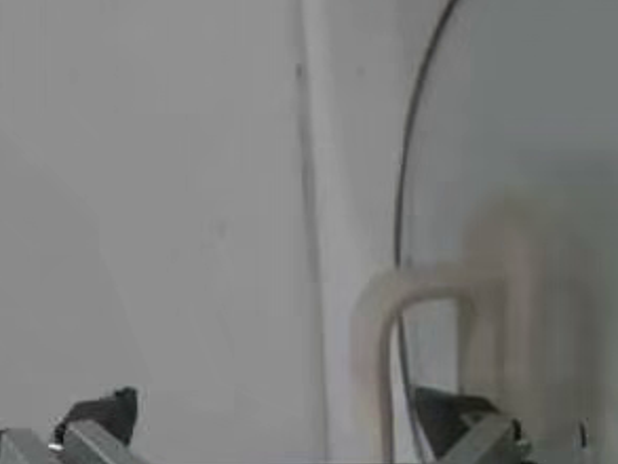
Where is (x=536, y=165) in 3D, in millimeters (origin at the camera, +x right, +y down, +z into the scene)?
(72, -21, 229)

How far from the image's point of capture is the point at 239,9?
0.50m

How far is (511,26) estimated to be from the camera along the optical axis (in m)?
0.24

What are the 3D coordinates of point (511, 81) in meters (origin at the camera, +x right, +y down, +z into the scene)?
(0.067, -0.050, 0.239)

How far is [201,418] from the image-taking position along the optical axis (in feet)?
1.76

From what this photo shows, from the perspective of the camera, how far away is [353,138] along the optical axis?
420 mm

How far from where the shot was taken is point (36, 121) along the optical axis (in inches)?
18.63

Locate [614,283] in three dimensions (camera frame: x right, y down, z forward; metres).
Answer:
(0.083, 0.014, 0.199)

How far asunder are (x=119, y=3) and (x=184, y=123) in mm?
95

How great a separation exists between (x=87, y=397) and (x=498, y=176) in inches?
14.83

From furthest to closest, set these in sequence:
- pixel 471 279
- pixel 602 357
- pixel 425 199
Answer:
pixel 425 199
pixel 471 279
pixel 602 357

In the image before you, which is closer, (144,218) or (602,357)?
(602,357)

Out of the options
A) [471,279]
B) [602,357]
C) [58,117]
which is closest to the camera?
[602,357]

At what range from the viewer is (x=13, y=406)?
19.54 inches

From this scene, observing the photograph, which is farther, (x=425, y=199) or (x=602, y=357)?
(x=425, y=199)

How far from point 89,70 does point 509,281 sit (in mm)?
344

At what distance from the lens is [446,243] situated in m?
0.30

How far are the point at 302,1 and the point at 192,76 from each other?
94 mm

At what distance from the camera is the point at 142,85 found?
0.49 meters

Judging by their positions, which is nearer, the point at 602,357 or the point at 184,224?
the point at 602,357

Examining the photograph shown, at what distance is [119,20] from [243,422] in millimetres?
318

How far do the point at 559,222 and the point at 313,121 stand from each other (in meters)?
0.30

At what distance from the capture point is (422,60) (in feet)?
1.00
